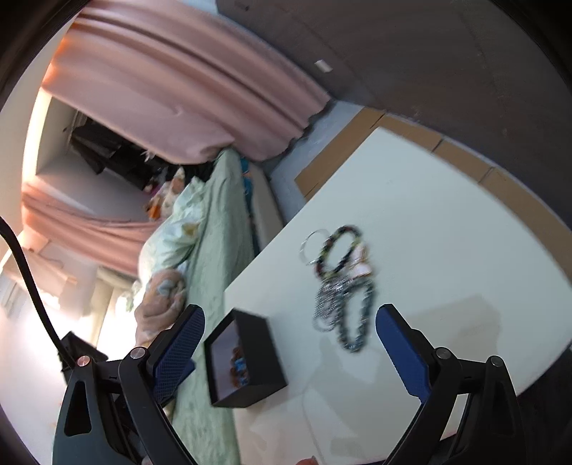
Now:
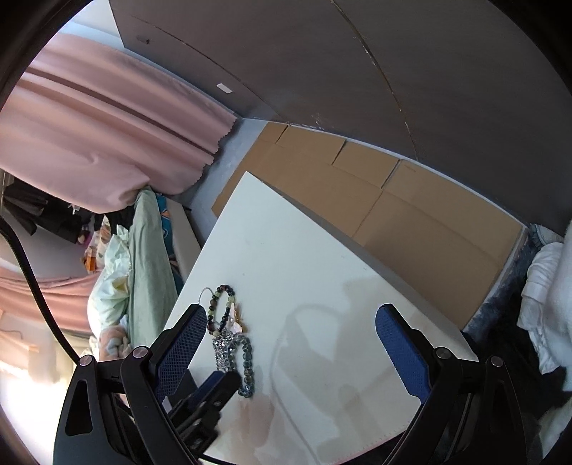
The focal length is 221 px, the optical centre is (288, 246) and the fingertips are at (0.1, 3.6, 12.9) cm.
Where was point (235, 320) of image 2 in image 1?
[360, 261]
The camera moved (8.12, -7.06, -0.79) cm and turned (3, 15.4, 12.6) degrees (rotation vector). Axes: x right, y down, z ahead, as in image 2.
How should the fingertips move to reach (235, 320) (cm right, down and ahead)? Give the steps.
Same point in image 1: (360, 261)
Lens distortion: too large to triangulate
Estimated depth ≈ 25.1 cm
Right of the camera ≈ -6.5 cm
Down from the camera ≈ 8.9 cm
Offset = (right, down, depth) - fingertips = (-6.5, 8.9, 25.1) - (0.1, 3.6, 12.9) = (-6.6, 5.3, 12.2) cm
Between the fingers? no
